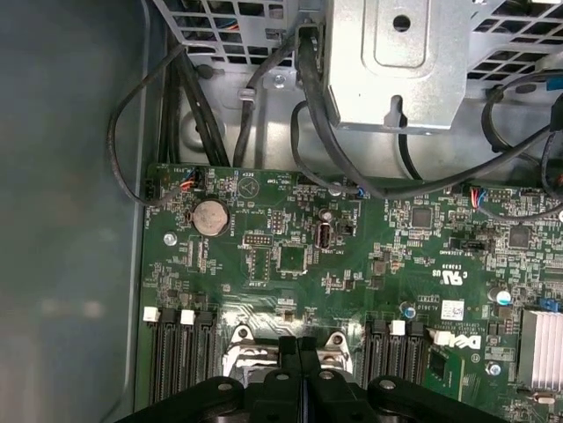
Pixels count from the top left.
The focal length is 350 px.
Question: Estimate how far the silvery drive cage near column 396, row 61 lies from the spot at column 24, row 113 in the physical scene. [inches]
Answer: 5 inches

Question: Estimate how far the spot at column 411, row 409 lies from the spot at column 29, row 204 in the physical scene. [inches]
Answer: 5 inches

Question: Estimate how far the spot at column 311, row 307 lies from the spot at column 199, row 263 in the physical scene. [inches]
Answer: 3 inches

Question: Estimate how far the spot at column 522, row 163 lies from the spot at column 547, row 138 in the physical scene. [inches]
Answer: 1 inch

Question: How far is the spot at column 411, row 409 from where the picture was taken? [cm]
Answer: 10 centimeters

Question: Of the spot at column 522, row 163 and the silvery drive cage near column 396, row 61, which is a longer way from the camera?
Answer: The spot at column 522, row 163

